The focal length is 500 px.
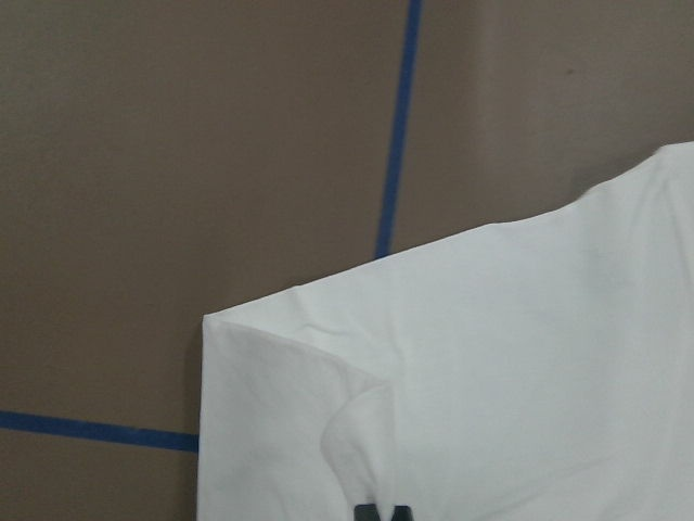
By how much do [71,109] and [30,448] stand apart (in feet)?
0.701

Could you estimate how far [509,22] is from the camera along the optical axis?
35.9cm

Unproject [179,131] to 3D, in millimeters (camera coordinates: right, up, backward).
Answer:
(-111, 87, -332)

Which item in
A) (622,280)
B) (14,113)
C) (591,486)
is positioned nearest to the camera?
(591,486)

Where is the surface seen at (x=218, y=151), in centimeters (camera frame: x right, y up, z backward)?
(-8.4, 7.3, -32.9)

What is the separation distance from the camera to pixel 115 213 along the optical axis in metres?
0.317

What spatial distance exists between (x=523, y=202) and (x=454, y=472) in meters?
0.171

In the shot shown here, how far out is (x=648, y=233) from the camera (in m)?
0.321

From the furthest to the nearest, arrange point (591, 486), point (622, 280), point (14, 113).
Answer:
1. point (14, 113)
2. point (622, 280)
3. point (591, 486)

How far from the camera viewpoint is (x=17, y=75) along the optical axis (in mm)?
341

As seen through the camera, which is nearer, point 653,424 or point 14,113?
point 653,424

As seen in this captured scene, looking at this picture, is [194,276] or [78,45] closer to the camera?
[194,276]

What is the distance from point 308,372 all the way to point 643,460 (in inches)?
7.80

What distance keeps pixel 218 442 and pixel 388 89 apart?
247mm

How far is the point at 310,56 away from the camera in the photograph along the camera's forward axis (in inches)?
13.71

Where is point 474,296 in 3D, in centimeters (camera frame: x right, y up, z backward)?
(7.7, -2.0, -30.7)

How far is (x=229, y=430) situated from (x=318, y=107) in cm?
21.0

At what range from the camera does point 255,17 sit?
355 millimetres

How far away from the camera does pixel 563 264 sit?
0.314 meters

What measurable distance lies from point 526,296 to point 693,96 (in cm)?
19.3

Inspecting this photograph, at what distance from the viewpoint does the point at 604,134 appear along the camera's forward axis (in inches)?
13.34

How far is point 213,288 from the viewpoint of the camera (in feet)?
1.008

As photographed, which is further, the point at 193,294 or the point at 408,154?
the point at 408,154
